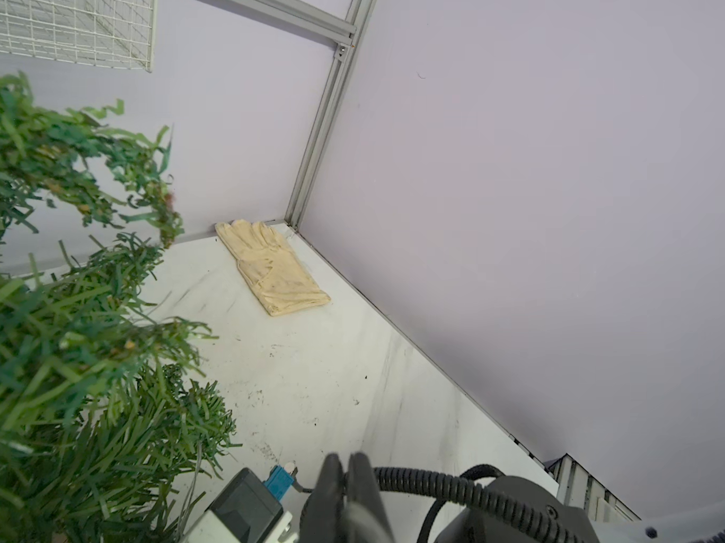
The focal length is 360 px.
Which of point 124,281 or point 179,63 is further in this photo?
point 179,63

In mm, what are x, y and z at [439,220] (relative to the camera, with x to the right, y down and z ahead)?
(143, -90, 679)

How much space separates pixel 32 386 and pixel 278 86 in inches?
25.61

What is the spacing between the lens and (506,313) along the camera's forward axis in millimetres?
644

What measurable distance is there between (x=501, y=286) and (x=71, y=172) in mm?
630

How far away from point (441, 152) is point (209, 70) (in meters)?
0.40

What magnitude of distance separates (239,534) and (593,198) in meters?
0.57

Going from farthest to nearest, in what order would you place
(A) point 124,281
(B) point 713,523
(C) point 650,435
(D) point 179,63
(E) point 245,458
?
(C) point 650,435
(D) point 179,63
(E) point 245,458
(B) point 713,523
(A) point 124,281

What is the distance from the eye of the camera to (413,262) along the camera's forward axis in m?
0.73

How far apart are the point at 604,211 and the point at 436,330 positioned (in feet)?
1.15

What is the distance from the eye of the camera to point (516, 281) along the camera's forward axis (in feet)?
2.04

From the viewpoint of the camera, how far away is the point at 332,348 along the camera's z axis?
0.60 meters

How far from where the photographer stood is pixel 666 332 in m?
0.52

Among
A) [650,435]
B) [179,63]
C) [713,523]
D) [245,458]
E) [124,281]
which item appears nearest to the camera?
[124,281]

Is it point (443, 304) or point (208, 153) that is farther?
point (443, 304)

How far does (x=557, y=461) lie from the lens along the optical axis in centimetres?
65.3

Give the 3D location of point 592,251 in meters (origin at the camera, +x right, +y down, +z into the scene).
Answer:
(0.343, -0.028, 0.544)

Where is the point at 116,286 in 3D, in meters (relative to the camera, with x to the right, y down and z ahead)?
(-0.109, 0.006, 0.155)

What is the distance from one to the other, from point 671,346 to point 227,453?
611mm

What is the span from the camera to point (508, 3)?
1.743ft

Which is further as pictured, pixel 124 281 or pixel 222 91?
pixel 222 91

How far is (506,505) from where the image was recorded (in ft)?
0.34

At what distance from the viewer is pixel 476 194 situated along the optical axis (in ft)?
2.05
